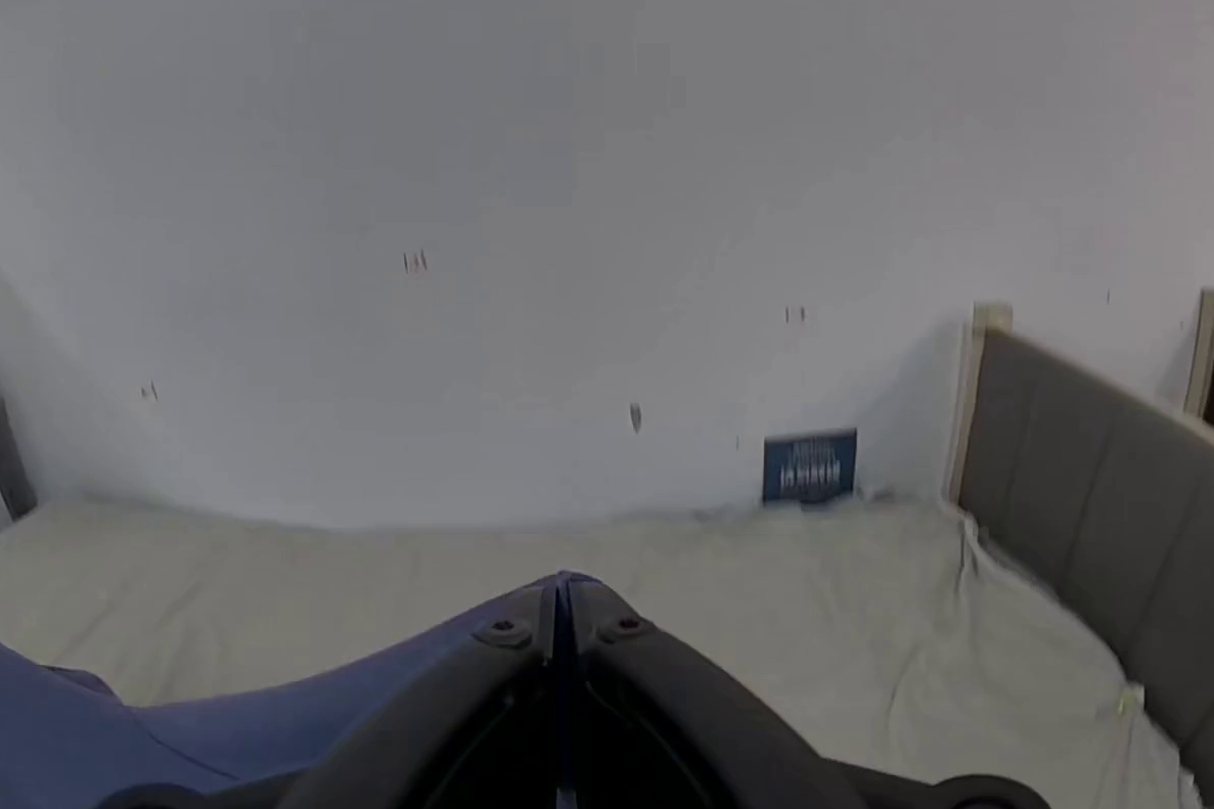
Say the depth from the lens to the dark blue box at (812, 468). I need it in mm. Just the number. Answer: 968
